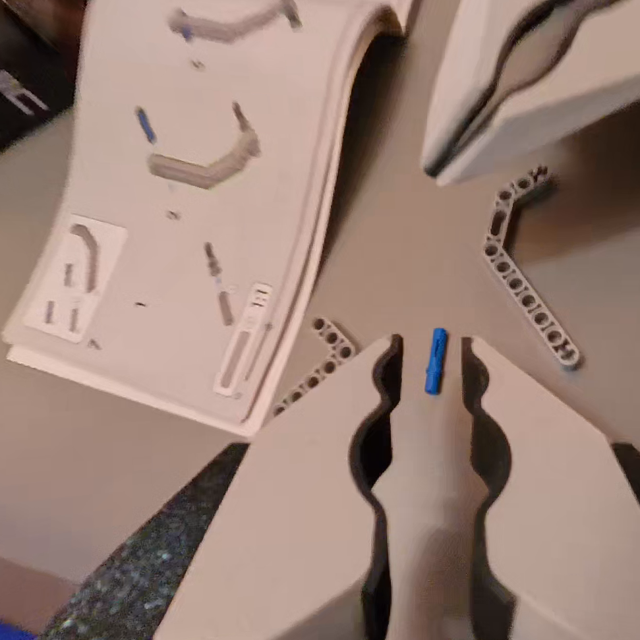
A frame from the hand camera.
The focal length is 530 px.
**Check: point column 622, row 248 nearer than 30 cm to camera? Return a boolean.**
True

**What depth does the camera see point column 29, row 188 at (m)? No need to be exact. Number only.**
0.30

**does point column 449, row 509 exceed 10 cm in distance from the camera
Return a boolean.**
True

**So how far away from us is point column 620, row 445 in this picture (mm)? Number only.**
84

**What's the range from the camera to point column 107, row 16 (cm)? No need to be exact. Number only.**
27

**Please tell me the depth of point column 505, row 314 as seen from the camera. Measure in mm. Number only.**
184

